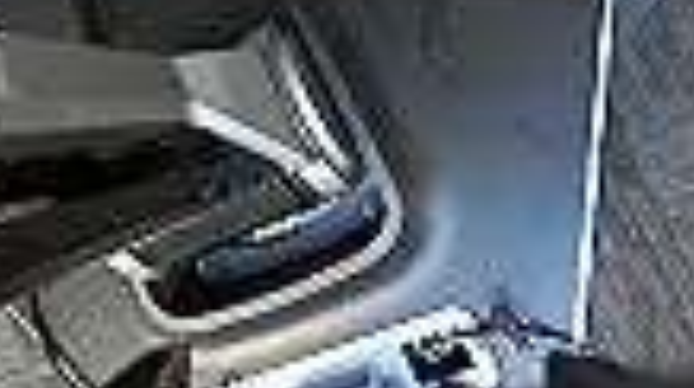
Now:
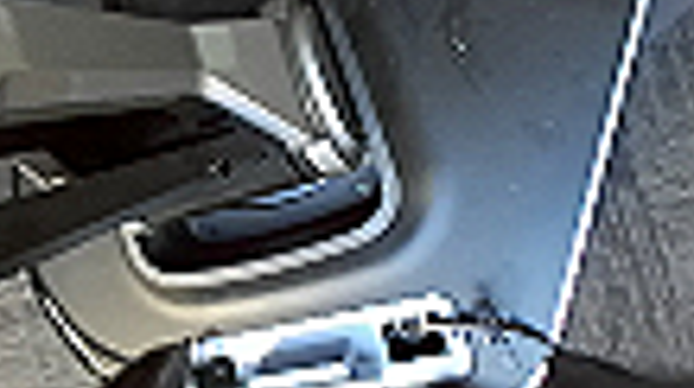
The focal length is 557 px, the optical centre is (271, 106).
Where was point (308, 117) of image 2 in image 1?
[302, 141]
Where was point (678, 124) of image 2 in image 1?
[673, 117]
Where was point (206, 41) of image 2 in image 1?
[191, 71]
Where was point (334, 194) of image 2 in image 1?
[339, 219]
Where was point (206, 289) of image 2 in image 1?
[220, 329]
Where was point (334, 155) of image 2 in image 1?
[332, 175]
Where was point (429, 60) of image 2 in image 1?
[413, 74]
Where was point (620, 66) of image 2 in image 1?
[598, 58]
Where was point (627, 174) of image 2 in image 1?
[632, 172]
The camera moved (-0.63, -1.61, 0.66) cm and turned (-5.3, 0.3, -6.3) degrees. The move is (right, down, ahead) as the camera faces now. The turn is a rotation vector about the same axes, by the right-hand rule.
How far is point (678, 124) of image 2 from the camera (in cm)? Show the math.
Match in image 1: (673, 117)
Lens distortion: small
Without the rotation = (673, 117) rotated by (5.3, -0.3, 6.3) degrees = (667, 109)
Parallax in y = 109 − 124 = -15 px
Pixels from centre = 109 − 106 = 3 px
Depth = (focal length × move down − pixels from centre × move ahead) ÷ parallax = (557 × (-1.61) − 3 × 0.66) ÷ (-15) = (-896.77 − 1.98) ÷ (-15) = -898.75 ÷ (-15) = 59.9 cm
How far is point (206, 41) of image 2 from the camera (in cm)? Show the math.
Match in image 1: (191, 71)
Lens distortion: small
Without the rotation = (191, 71) rotated by (5.3, -0.3, 6.3) degrees = (194, 10)
Parallax in y = 10 − 41 = -31 px
Pixels from centre = 10 − 106 = -96 px
Depth = (focal length × move down − pixels from centre × move ahead) ÷ parallax = (557 × (-1.61) − (-96) × 0.66) ÷ (-31) = (-896.77 − (-63.36)) ÷ (-31) = -833.41 ÷ (-31) = 26.9 cm
